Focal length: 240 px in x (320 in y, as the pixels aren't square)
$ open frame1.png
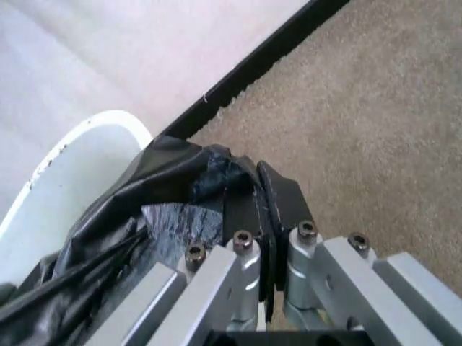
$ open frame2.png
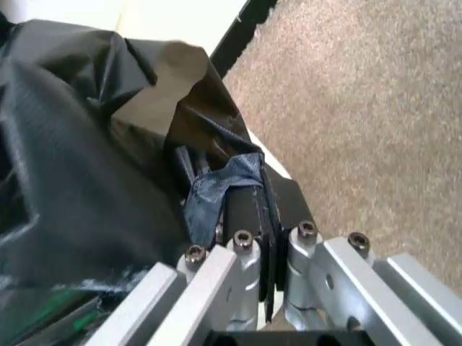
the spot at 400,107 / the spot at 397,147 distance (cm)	3.8
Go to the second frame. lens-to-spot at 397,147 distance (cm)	24.8
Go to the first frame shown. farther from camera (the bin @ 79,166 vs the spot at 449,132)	spot at 449,132
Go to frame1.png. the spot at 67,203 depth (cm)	28.7
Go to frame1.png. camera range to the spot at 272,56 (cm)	50.9
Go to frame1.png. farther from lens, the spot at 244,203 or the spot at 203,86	spot at 203,86
